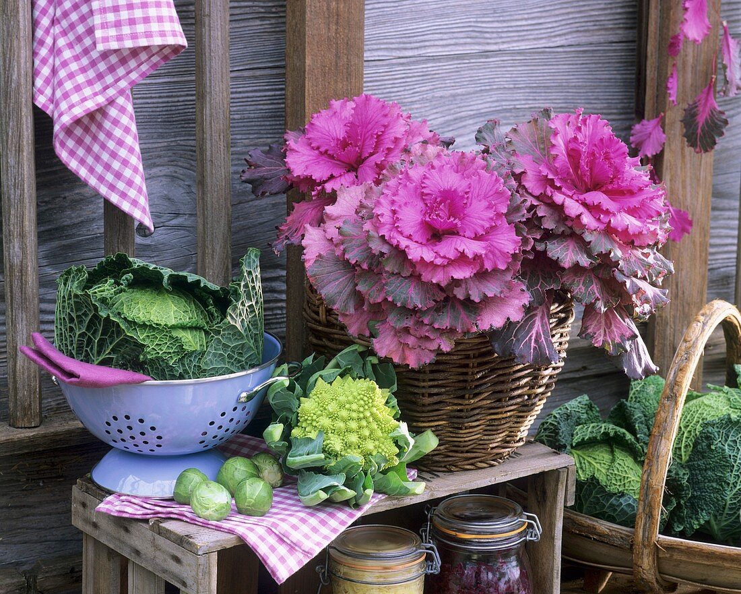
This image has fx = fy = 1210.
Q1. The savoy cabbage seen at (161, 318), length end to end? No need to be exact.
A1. 0.2 m

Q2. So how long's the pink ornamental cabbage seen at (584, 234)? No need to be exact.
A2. 0.3 m

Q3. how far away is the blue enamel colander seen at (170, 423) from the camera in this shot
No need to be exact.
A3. 1.3 m

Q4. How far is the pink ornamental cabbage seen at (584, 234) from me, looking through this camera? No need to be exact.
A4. 1.3 m

